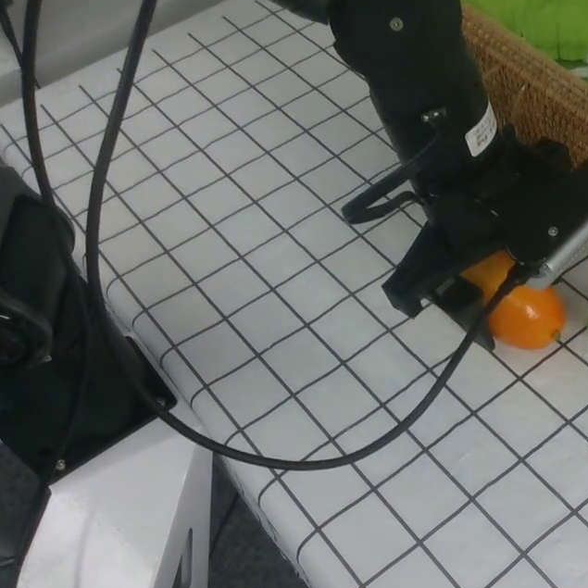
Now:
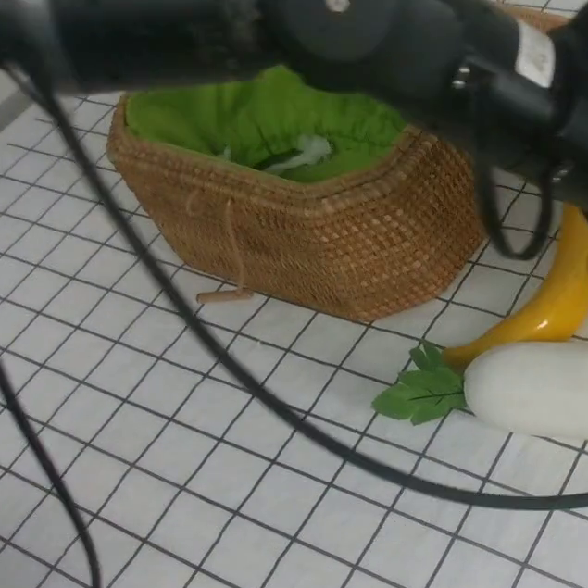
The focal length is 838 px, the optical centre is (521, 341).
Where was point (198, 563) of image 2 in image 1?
[384, 401]
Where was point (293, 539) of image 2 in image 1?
[473, 413]
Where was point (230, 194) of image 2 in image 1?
[527, 80]
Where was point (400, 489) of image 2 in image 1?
[583, 408]
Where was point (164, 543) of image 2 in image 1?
[359, 371]
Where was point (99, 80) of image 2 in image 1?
moved
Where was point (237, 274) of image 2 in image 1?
hidden
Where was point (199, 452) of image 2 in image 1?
hidden
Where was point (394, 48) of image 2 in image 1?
moved
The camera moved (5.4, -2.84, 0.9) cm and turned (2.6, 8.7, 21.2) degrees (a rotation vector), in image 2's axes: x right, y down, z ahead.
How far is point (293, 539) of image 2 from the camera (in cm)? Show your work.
In image 1: (473, 413)
Lens distortion: small
Without the rotation = (473, 413) rotated by (-2.6, -8.7, -21.2) degrees = (383, 489)
Disparity in x = 383 - 293 = 90 px
Pixels from centre = 383 - 521 = -138 px
Depth = (focal length * move right - pixels from centre * move ahead) / disparity = (838 * 5.4 - (-138) * 0.9) / 90 = (4525.2 - (-124.2)) / 90 = 4649.4 / 90 = 51.7 cm
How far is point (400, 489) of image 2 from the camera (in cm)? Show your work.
In image 1: (583, 408)
Lens distortion: small
Without the rotation = (583, 408) rotated by (-2.6, -8.7, -21.2) degrees = (485, 442)
Disparity in x = 485 - 400 = 85 px
Pixels from centre = 485 - 521 = -36 px
Depth = (focal length * move right - pixels from centre * move ahead) / disparity = (838 * 5.4 - (-36) * 0.9) / 85 = (4525.2 - (-32.4)) / 85 = 4557.6 / 85 = 53.6 cm
